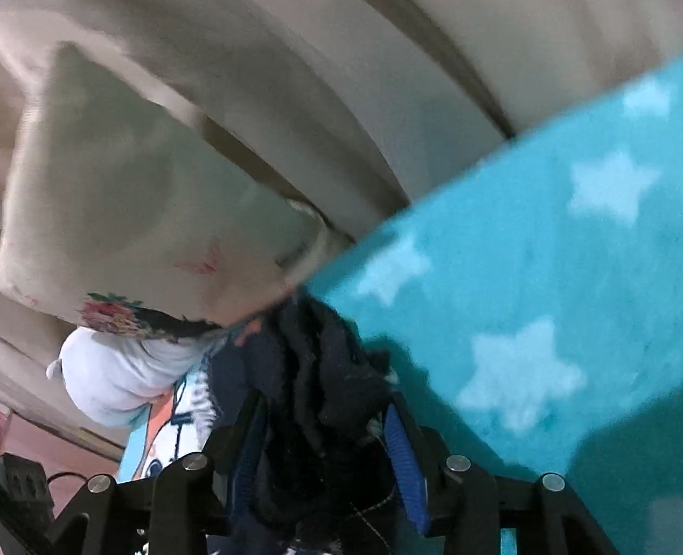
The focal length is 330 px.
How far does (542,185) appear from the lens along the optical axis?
160 millimetres

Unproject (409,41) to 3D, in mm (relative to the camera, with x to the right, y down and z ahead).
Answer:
(43, -146, 162)

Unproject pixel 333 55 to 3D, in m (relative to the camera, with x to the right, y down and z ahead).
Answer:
(-0.003, -0.137, 0.170)

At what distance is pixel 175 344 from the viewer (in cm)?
35.7

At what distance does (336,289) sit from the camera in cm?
25.0

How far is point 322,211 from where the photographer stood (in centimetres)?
27.6

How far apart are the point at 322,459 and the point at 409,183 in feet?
0.702

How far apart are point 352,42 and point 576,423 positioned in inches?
8.69

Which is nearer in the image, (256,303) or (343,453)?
(343,453)

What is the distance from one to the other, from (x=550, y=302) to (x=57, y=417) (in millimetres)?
1629

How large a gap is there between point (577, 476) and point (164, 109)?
0.278 m

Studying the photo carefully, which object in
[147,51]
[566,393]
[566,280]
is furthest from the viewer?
[147,51]

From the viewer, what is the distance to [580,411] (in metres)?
0.093

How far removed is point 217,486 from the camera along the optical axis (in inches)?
2.57

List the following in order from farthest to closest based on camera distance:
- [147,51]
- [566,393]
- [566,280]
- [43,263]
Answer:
[43,263]
[147,51]
[566,280]
[566,393]

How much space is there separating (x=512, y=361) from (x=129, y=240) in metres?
0.246

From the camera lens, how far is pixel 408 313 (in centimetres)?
18.9

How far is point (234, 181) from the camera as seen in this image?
0.711 ft

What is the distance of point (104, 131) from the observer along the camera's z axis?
14.3cm

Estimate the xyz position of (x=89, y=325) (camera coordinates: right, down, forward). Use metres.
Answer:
(-0.279, 0.046, 0.287)

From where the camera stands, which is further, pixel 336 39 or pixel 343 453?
pixel 336 39

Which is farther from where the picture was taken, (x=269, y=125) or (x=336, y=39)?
(x=269, y=125)

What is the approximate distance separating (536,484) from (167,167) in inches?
9.35
